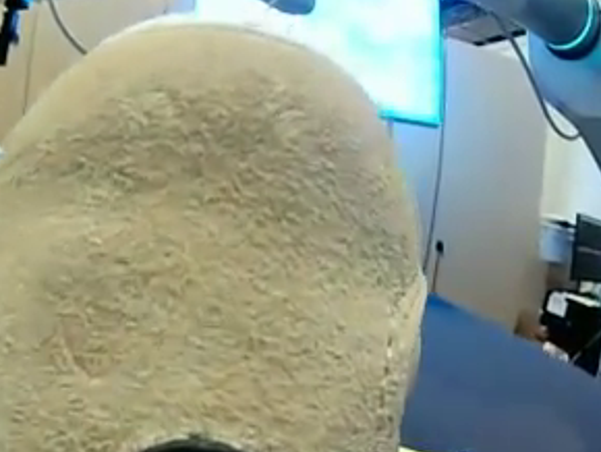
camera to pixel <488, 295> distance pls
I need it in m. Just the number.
2.616
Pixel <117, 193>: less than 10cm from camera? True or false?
true
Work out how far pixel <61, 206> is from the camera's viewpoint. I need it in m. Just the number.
0.045
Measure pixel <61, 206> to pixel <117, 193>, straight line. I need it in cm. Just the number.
0.7
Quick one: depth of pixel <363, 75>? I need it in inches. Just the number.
66.3
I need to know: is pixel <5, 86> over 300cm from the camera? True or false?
false
